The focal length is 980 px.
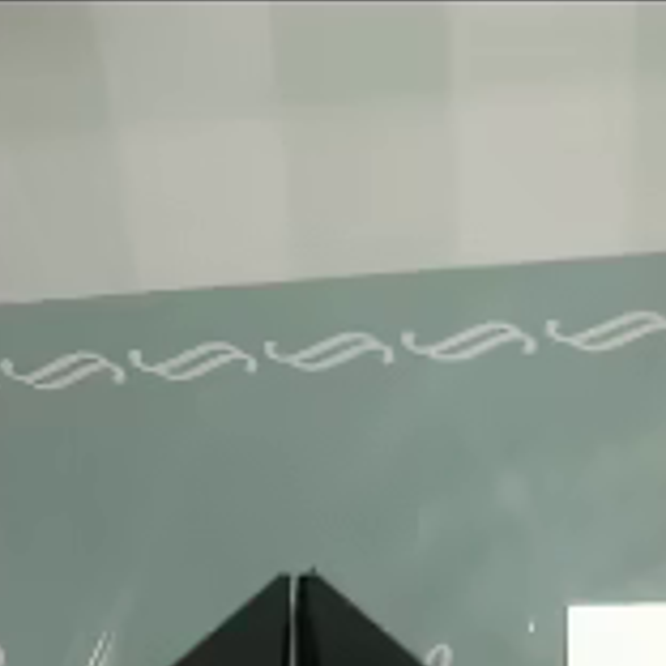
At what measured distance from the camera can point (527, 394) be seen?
0.896ft

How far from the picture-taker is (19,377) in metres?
0.276

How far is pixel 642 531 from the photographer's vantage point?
0.285 metres

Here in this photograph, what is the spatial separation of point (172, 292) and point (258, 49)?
2.64 inches

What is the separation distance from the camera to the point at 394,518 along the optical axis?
0.286m

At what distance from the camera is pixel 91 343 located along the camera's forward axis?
0.271m

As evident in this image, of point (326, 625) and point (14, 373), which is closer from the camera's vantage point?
point (326, 625)

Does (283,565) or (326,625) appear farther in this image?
(283,565)

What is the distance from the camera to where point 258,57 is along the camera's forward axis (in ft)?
0.796

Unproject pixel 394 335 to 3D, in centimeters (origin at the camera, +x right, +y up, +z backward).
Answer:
(1.7, -0.1, -26.8)

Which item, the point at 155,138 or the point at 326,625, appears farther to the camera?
the point at 155,138

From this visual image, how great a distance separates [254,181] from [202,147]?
0.015m

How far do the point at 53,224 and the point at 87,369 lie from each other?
1.66 inches

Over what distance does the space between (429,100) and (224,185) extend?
55mm

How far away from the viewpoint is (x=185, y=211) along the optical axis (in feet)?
0.844

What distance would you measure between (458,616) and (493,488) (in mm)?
45

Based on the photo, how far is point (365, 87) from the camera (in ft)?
0.803

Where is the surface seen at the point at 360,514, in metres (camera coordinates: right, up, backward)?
(0.008, -0.054, -0.286)

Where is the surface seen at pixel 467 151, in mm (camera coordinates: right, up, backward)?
(33, 45, -250)

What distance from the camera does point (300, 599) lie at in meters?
0.177

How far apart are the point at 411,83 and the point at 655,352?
97 millimetres
